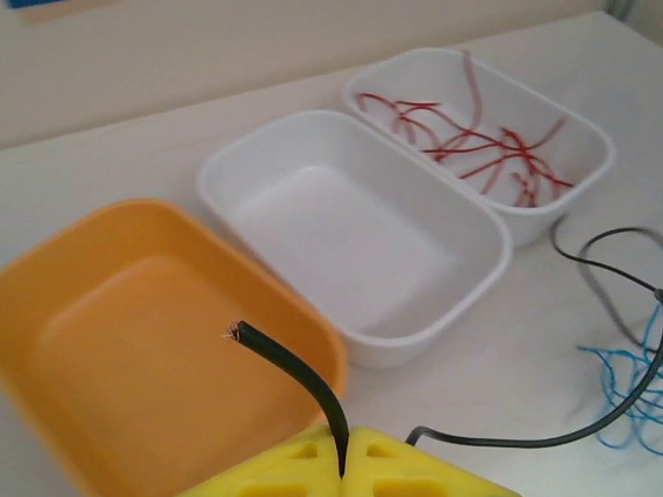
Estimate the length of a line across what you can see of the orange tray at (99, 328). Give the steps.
Actual size ≈ 16.1 cm
Edges: (42, 435), (260, 268)
Size in pixels = √((260 - 42)² + (435 - 268)²) = 275 px
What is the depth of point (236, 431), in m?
0.317
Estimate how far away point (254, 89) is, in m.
0.572
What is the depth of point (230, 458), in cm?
30.7
